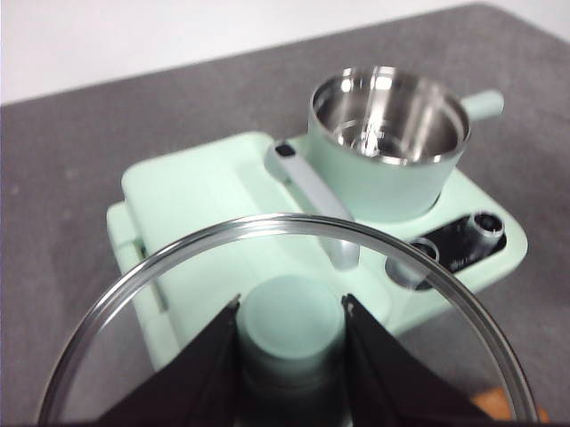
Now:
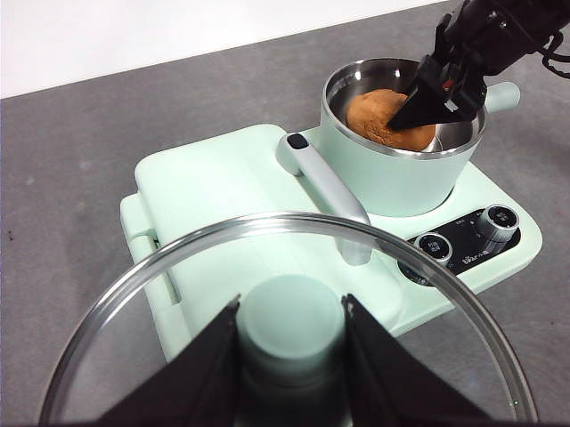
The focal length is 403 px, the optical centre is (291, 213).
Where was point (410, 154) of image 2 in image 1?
[396, 161]
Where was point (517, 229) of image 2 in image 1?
[502, 234]
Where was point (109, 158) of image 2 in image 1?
[95, 167]
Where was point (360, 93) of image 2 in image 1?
[346, 103]
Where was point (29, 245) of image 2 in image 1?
[14, 254]
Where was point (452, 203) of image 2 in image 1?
[439, 209]
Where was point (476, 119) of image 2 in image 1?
[461, 127]
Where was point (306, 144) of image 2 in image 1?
[294, 152]
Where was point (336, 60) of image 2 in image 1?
[323, 70]
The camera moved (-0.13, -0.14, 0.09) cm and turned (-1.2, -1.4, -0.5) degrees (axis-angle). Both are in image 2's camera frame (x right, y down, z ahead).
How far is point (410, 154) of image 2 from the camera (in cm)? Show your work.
Match in image 1: (396, 161)
Lens distortion: small
With the camera's turn undone = (396, 161) rotated by (1.2, 1.4, 0.5) degrees = (407, 153)
Shift in x = 407 − 410 = -3 px, too small to triangulate
Depth by eye ≈ 34.6 cm
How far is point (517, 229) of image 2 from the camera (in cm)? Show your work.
Match in image 1: (502, 234)
Lens distortion: small
With the camera's turn undone = (502, 234) rotated by (1.2, 1.4, 0.5) degrees = (514, 228)
Shift in x = 514 − 517 = -3 px, too small to triangulate
Depth by eye ≈ 38.6 cm
